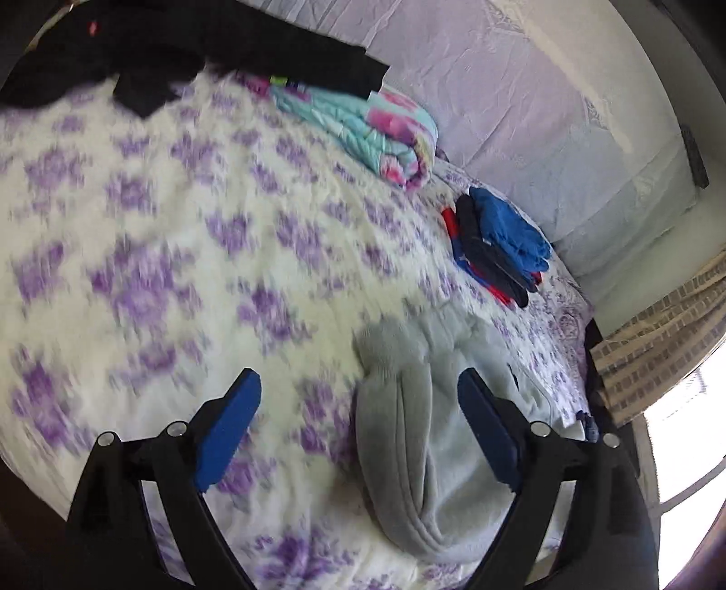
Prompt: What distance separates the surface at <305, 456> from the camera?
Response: 14.6 cm

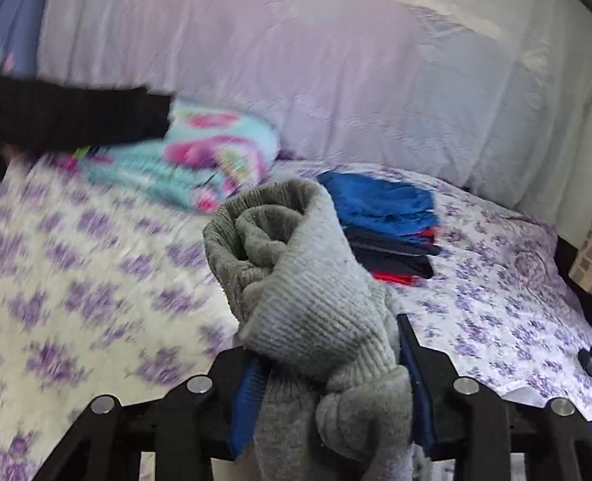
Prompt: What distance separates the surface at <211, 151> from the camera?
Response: 56.7 cm

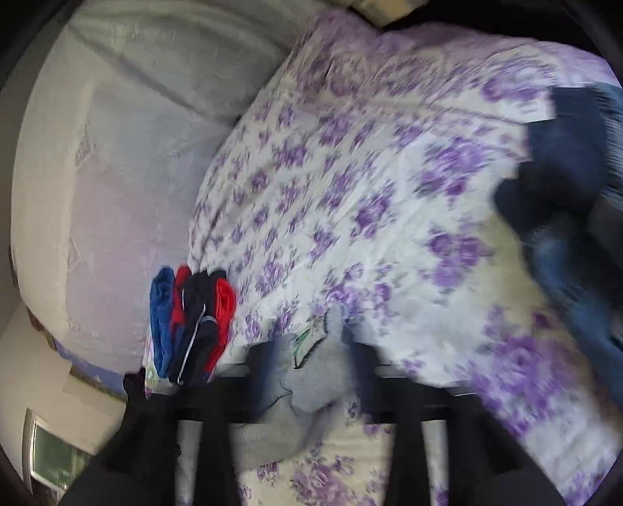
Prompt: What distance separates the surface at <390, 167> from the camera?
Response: 22.4 cm

